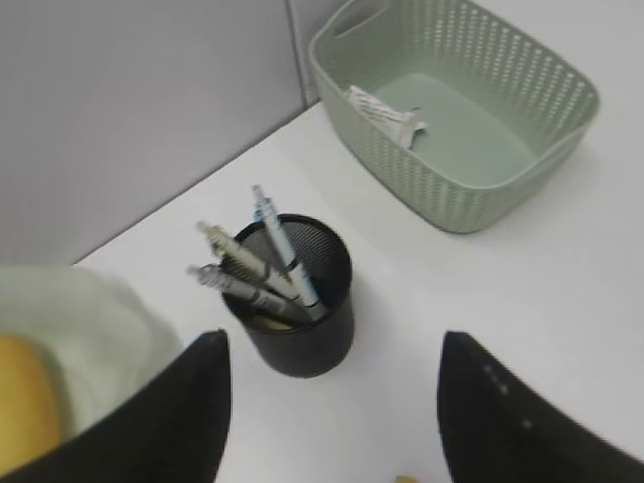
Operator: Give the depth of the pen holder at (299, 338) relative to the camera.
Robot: 32.0 cm
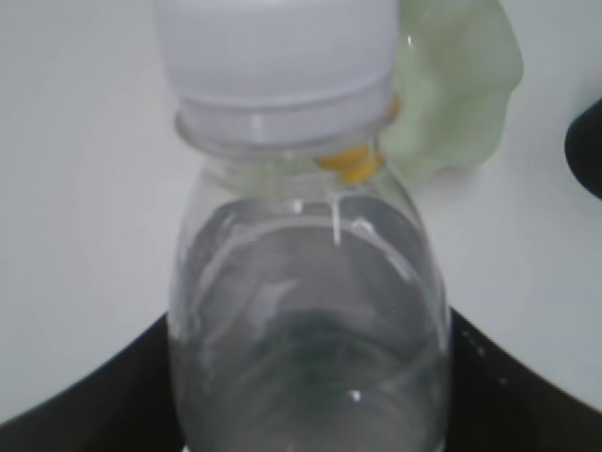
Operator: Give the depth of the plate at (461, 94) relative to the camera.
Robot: 32.4 cm
